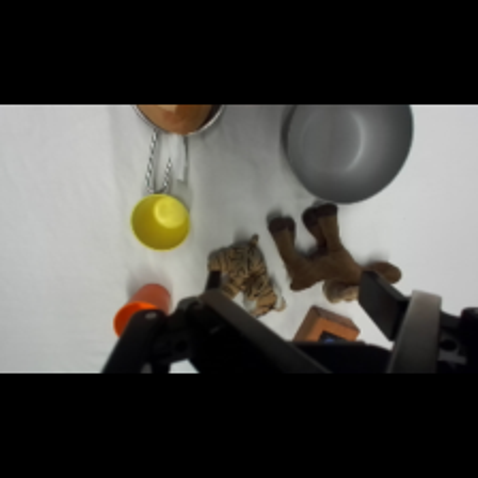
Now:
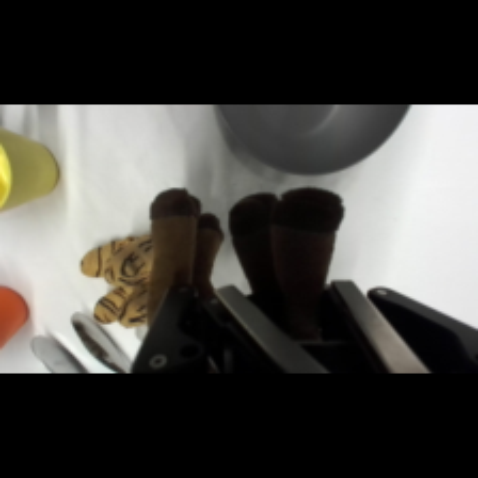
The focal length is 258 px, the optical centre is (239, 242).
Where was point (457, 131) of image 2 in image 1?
[441, 157]
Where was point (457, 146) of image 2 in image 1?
[442, 167]
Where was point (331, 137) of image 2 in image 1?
[357, 174]
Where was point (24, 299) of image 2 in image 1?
[167, 290]
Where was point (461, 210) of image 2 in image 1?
[448, 208]
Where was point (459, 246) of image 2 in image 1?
[448, 232]
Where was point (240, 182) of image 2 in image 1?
[298, 206]
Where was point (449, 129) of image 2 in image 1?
[435, 157]
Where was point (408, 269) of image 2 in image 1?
[413, 251]
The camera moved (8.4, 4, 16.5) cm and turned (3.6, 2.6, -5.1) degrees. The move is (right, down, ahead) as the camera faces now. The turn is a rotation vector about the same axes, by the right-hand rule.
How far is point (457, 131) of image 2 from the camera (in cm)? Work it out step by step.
Match in image 1: (441, 157)
Lens distortion: small
With the camera's turn undone = (441, 157) rotated by (-3.6, -2.6, 5.1) degrees = (425, 194)
Parallax in y = 194 - 131 = 63 px
Pixels from centre = 194 - 242 = -48 px
Depth = (focal length * move down - pixels from centre * move ahead) / parallax = (258 * 4 - (-48) * 16.5) / 63 = (1032 - (-792)) / 63 = 1824 / 63 = 29.0 cm
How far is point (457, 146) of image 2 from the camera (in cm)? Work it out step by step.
Match in image 1: (442, 167)
Lens distortion: small
With the camera's turn undone = (442, 167) rotated by (-3.6, -2.6, 5.1) degrees = (426, 203)
Parallax in y = 203 - 146 = 57 px
Pixels from centre = 203 - 242 = -39 px
Depth = (focal length * move down - pixels from centre * move ahead) / parallax = (258 * 4 - (-39) * 16.5) / 57 = (1032 - (-643.5)) / 57 = 1675.5 / 57 = 29.4 cm
